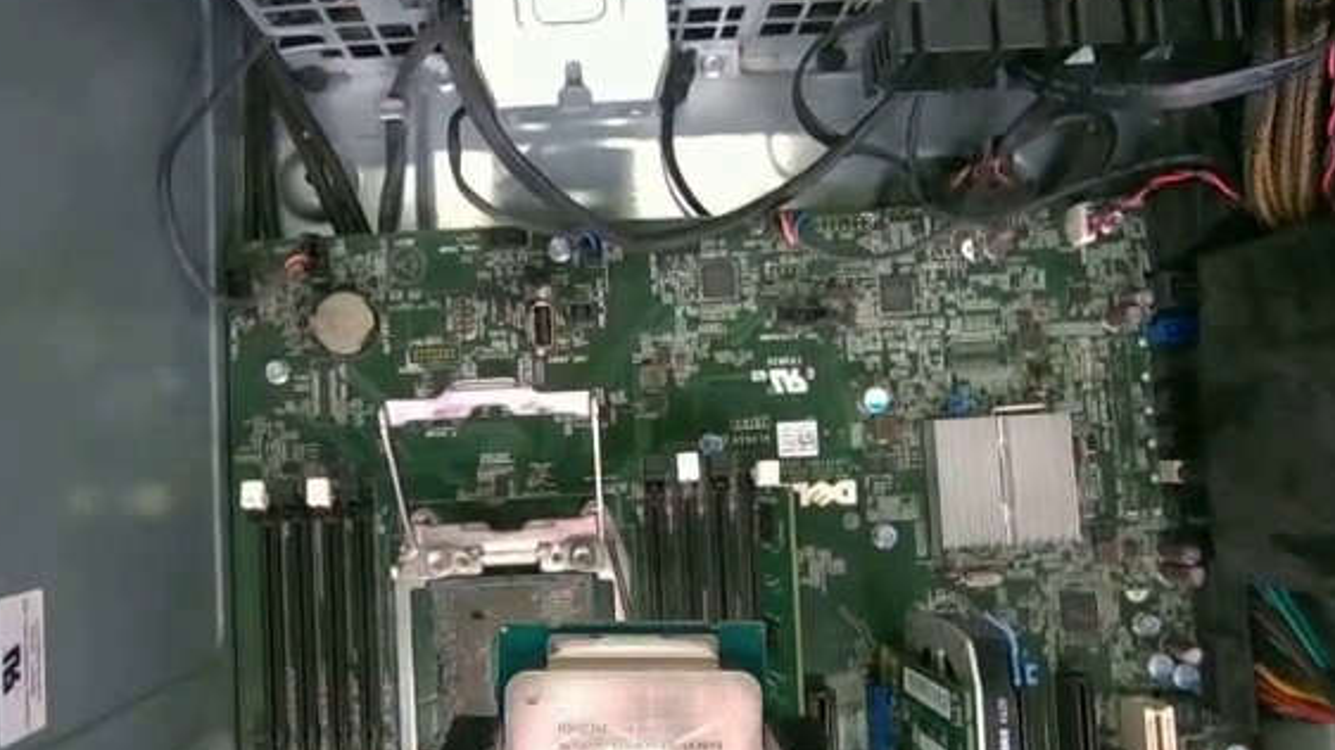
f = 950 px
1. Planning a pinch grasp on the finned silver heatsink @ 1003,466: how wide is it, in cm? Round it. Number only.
5
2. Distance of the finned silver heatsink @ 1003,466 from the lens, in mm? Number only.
296
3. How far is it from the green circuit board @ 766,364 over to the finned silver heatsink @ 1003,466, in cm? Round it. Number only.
8
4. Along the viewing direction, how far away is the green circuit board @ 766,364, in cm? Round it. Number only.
31
